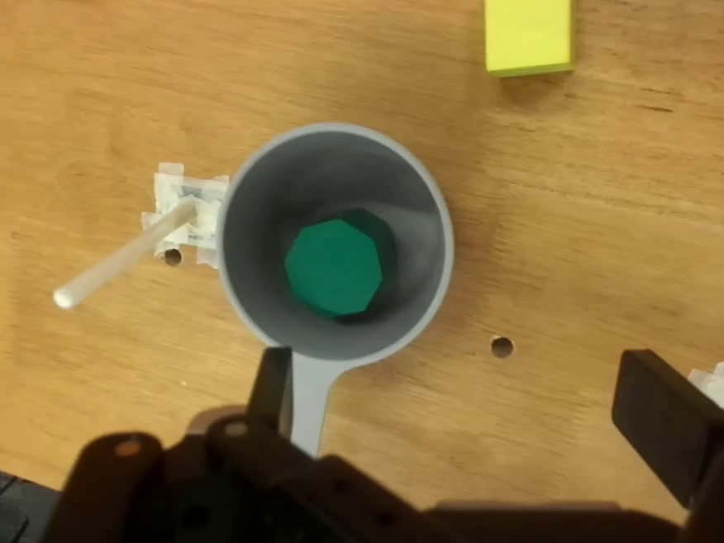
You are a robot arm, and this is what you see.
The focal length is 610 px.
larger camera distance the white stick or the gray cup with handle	the gray cup with handle
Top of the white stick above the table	97 mm
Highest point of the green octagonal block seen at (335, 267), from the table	42 mm
